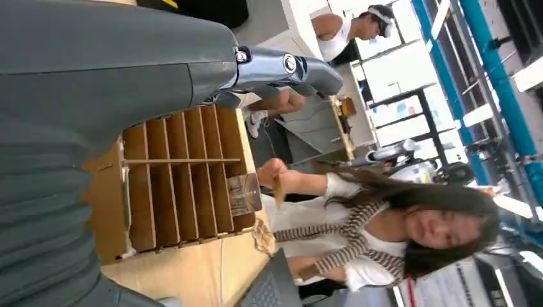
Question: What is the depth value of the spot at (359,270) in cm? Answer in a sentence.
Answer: In this image, the depth of the spot at (359,270) is roughly 76.3 cm.

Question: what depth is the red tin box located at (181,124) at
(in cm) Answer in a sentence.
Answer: No red tin box in view, so I can't say.

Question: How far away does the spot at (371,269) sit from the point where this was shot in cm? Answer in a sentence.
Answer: The camera's distance to the spot at (371,269) comes out to 76.5 cm.

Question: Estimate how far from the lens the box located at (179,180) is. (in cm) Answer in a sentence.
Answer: The box located at (179,180) is at a depth of 35.2 cm.

